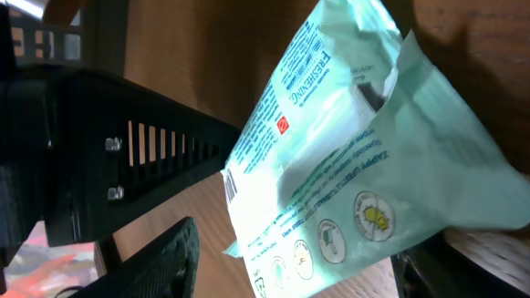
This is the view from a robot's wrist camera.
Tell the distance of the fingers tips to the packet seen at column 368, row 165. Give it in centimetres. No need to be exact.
4
